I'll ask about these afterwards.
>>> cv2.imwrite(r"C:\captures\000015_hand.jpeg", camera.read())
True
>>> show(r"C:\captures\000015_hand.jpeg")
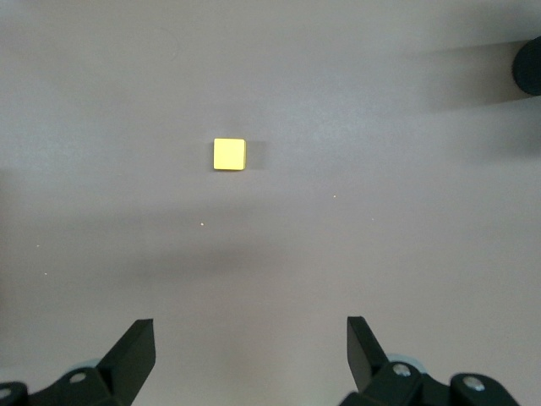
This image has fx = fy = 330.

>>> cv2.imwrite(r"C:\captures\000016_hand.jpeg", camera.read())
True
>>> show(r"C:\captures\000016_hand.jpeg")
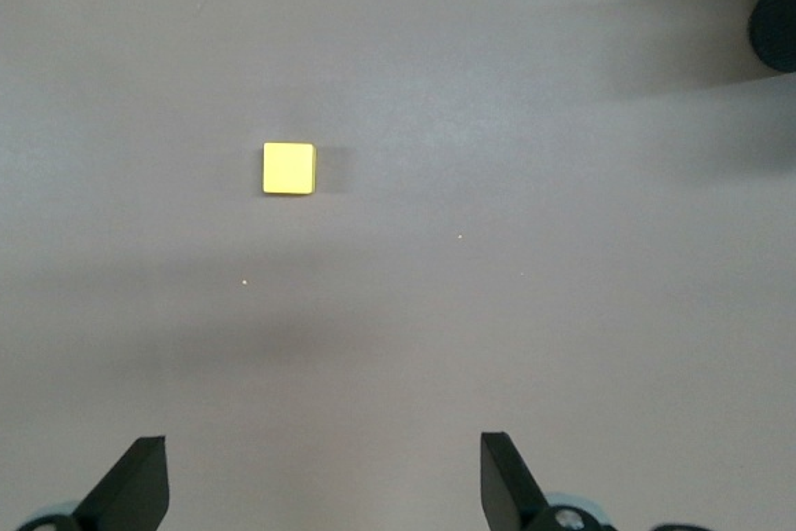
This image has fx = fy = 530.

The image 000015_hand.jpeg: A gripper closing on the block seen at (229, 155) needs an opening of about 55 millimeters.
